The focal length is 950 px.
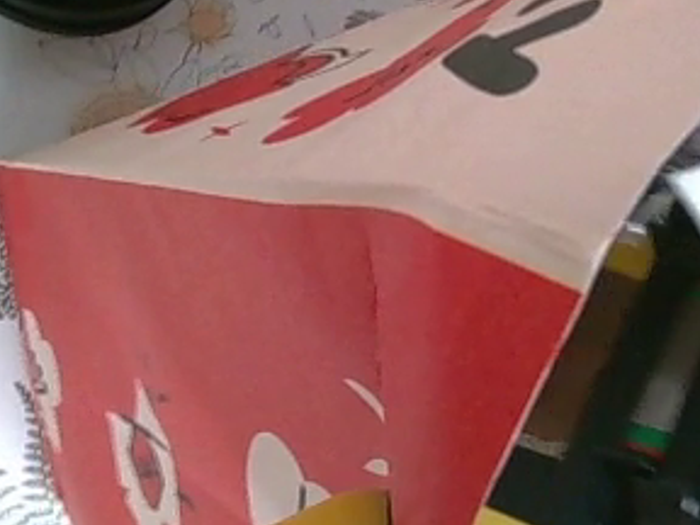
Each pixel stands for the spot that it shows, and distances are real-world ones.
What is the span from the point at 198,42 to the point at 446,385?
0.929ft

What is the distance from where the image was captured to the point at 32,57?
0.31 meters

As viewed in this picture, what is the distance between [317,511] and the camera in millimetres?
86

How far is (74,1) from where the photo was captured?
0.29 metres

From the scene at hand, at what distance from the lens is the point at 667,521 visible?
0.16 metres

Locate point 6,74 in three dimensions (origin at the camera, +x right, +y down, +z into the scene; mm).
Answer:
(-110, -61, 304)

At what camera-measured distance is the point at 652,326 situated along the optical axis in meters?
0.17

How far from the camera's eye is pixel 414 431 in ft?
0.24

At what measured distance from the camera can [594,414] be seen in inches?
6.46

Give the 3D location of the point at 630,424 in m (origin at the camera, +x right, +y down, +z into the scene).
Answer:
(0.048, 0.028, 0.163)

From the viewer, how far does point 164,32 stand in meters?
0.33

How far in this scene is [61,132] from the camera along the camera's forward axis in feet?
1.02

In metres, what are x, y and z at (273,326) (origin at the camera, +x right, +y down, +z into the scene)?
(-0.009, 0.007, 0.111)

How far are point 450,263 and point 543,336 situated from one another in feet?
0.04
